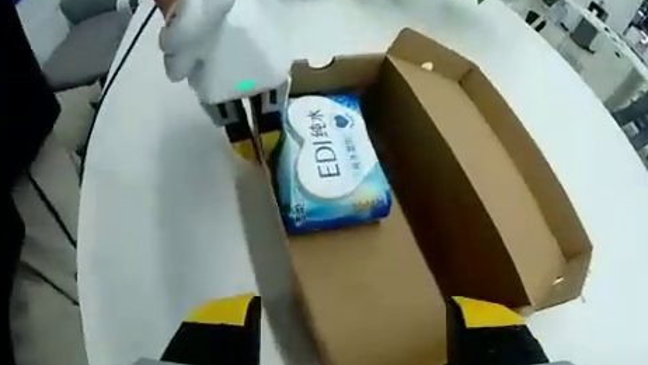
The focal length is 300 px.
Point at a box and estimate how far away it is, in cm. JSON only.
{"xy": [483, 225], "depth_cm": 22.0}
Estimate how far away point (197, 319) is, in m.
0.08
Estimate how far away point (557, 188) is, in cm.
28.6
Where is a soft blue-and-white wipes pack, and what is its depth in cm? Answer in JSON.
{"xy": [330, 176], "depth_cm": 24.5}
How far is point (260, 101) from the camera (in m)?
0.25
